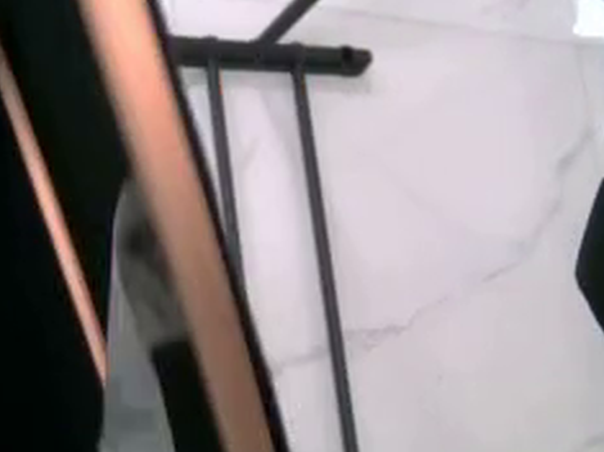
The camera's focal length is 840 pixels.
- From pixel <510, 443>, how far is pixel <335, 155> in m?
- The real-world distance between pixel <510, 443> and pixel <335, 155> is approximately 0.52 metres.
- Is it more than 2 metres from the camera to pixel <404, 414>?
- no
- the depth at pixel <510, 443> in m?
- The range from the camera to pixel <510, 443> is 1.32 metres.
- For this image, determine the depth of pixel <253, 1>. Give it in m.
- By my estimate, pixel <253, 1> is 1.28 metres from the camera.
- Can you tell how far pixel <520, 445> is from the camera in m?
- Pixel <520, 445> appears at a camera distance of 1.32 metres.
